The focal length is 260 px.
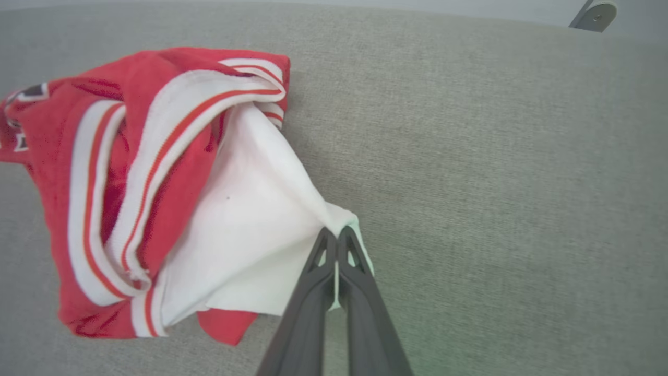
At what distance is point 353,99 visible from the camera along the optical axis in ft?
0.645

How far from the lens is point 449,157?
0.174 metres

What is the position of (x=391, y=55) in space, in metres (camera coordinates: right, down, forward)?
(0.048, -0.107, 0.210)

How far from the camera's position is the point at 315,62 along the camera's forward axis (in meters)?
0.214

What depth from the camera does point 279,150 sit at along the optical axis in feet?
0.415

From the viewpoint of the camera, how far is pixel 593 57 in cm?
19.9

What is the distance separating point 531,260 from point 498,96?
0.117m

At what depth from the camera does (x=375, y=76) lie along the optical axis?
0.667 ft

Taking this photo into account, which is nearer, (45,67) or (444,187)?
(444,187)

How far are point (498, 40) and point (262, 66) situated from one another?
193mm

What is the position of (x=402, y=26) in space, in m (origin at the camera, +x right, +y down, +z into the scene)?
(0.061, -0.139, 0.222)

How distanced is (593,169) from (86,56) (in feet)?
1.458

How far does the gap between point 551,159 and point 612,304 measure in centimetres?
9.2

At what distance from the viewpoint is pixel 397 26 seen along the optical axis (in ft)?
0.731

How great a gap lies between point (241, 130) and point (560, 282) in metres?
0.198

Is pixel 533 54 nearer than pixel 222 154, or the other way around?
pixel 222 154

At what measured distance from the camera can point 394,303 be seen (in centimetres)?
15.0

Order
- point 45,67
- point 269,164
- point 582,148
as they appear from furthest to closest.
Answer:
point 45,67
point 582,148
point 269,164

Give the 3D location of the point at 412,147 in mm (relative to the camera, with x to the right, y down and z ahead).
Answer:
(55, -27, 178)

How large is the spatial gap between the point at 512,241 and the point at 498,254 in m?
0.012

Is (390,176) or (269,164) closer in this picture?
(269,164)

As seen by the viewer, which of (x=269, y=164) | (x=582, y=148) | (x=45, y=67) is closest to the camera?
(x=269, y=164)

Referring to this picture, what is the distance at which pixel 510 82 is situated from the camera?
0.193 m
